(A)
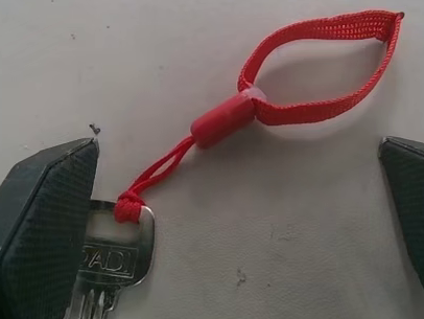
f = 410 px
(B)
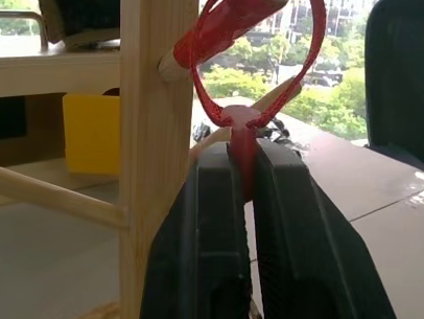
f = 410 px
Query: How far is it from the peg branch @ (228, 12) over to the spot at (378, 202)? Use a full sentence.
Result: The straight-line distance between the peg branch @ (228, 12) and the spot at (378, 202) is 0.404 m.
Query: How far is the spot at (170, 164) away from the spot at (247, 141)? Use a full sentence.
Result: A string stretched from the spot at (170, 164) to the spot at (247, 141) would measure 0.066 m.
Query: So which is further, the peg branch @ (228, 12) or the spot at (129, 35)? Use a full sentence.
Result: Comparing how far the peg branch @ (228, 12) and the spot at (129, 35) are from the camera, the farther is the spot at (129, 35).
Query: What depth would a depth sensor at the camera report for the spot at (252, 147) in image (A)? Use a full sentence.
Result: The spot at (252, 147) in image (A) has a depth from the camera of 0.108 m.
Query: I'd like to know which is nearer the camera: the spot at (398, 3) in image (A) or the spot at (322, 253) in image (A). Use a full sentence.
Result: From the camera's viewpoint, the closer of the spot at (398, 3) in image (A) and the spot at (322, 253) in image (A) is the spot at (322, 253) in image (A).
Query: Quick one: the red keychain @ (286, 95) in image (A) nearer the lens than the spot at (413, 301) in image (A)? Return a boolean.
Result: False
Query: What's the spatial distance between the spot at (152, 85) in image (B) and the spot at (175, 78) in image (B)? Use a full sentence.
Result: The distance of the spot at (152, 85) in image (B) from the spot at (175, 78) in image (B) is about 0.008 m.
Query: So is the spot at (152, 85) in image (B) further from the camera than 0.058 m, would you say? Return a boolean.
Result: True
